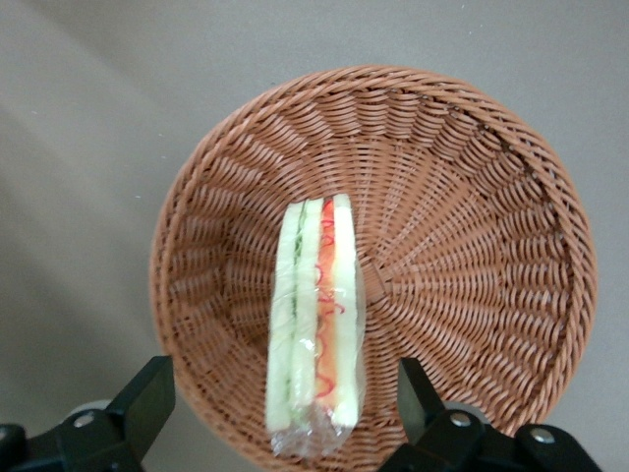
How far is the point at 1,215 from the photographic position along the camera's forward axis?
31.4 cm

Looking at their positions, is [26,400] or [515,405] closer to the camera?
[515,405]

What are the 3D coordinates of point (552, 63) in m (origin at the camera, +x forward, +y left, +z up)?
(0.277, -0.172, 0.130)

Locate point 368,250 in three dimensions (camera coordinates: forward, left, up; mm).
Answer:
(289, -38, -7)

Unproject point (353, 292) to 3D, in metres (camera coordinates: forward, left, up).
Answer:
(0.225, -0.021, -0.030)

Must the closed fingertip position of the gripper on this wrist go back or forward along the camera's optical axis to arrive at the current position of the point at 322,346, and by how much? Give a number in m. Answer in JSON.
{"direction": "forward", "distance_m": 0.042}

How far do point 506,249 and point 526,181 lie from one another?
2.33 inches

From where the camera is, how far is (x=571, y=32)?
27.3cm

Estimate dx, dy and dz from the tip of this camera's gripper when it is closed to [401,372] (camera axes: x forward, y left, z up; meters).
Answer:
(-0.026, -0.043, 0.005)

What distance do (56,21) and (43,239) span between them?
0.17 meters

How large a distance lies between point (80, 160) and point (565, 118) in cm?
37.7

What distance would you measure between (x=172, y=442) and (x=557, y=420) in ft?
1.08

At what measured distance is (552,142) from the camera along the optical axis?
0.933 feet

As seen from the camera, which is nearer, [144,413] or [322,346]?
[144,413]

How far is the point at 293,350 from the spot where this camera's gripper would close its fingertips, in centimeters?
4.2

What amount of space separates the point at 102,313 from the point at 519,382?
1.087 ft

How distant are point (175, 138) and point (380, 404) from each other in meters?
0.27

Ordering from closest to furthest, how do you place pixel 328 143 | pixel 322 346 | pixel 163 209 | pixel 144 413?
1. pixel 144 413
2. pixel 322 346
3. pixel 163 209
4. pixel 328 143

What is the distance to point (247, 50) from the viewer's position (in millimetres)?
287

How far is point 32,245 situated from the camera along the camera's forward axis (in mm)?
316

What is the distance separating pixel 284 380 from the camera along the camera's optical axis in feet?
0.65

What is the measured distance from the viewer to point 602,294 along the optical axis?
299 millimetres

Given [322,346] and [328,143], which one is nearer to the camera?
[322,346]

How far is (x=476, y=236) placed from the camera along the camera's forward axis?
0.28 metres

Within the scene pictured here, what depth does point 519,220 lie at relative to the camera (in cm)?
26.7

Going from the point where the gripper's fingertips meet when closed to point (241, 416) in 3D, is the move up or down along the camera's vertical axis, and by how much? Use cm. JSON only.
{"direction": "down", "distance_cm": 7.8}

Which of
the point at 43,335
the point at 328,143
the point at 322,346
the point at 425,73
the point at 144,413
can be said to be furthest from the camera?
the point at 43,335
